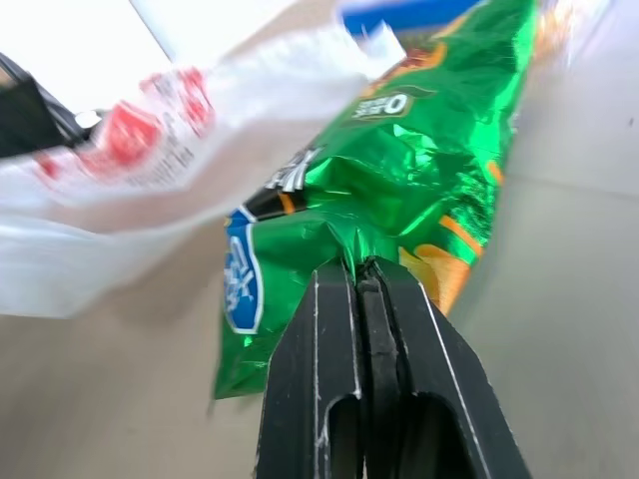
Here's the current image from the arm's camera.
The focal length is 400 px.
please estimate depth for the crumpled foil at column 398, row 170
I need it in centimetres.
approximately 12.0cm
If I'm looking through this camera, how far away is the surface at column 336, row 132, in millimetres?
approximately 138mm
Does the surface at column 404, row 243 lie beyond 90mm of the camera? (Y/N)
Y
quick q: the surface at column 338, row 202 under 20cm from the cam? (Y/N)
Y
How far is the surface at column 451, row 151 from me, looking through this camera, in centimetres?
approximately 12.7cm
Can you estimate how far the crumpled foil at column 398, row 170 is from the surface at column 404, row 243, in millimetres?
approximately 23mm
